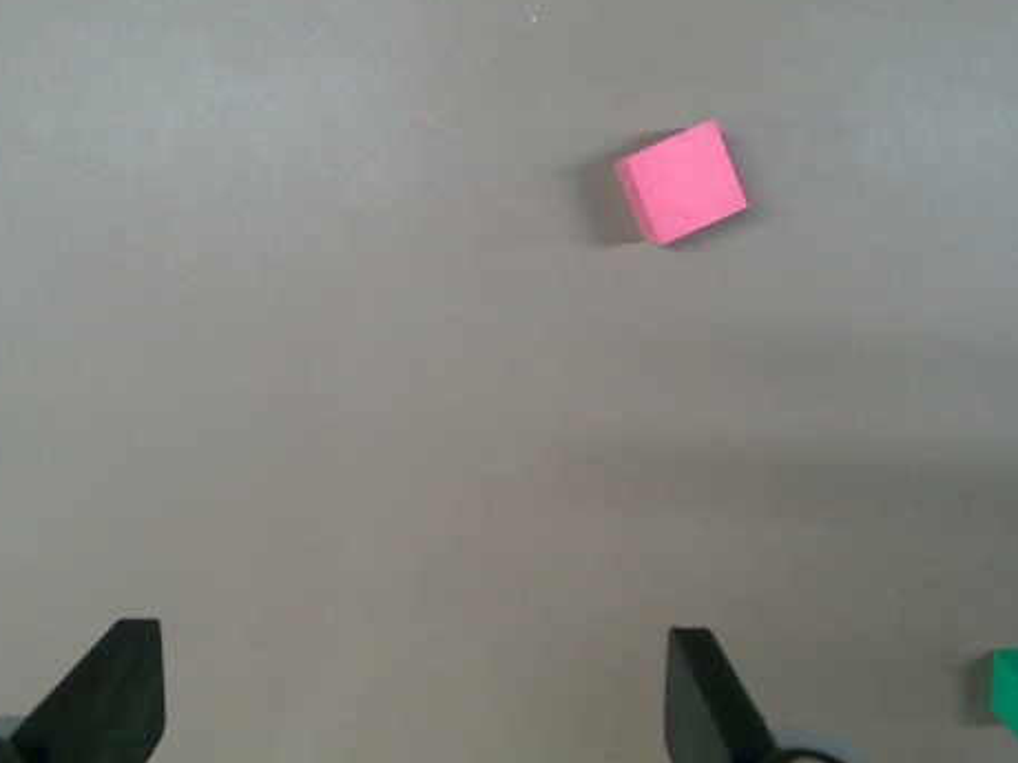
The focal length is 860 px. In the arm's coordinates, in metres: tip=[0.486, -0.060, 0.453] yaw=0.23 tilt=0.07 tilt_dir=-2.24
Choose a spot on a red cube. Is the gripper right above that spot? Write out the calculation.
Red cube: pixel (680, 180)
Spot straight below the gripper: (488, 353)
Error right in the picture: about 0.124 m
Error up in the picture: about 0.117 m
Picture right, in the arm's axes = (cos(yaw), sin(yaw)) = (cos(0.23), sin(0.23)) = (0.974, 0.228)
Picture up, in the arm's axes = (-sin(yaw), cos(yaw)) = (-0.228, 0.974)
Move = error right * picture right + error up * picture up = 0.124 * (0.974, 0.228) + 0.117 * (-0.228, 0.974) = (0.094, 0.142) m
New position = tip + move = (0.486, -0.060) + (0.094, 0.142) = (0.580, 0.082) m
Distance to move = sqrt(0.094^2 + 0.142^2) = 0.170 m
Lined up (within 0.02 m)? 0.170 >= 0.02, so no
